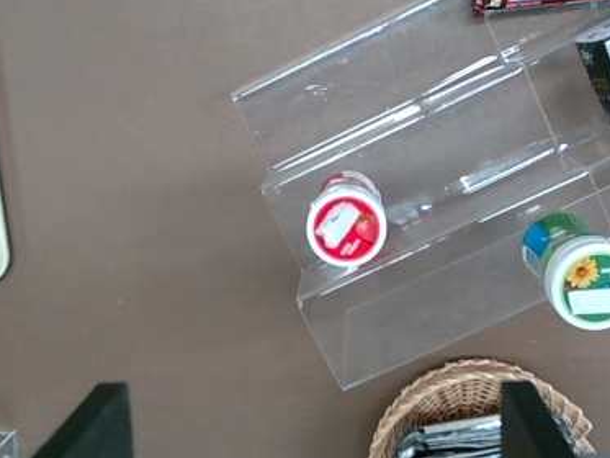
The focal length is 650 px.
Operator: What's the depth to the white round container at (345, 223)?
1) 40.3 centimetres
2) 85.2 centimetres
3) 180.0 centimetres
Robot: 1
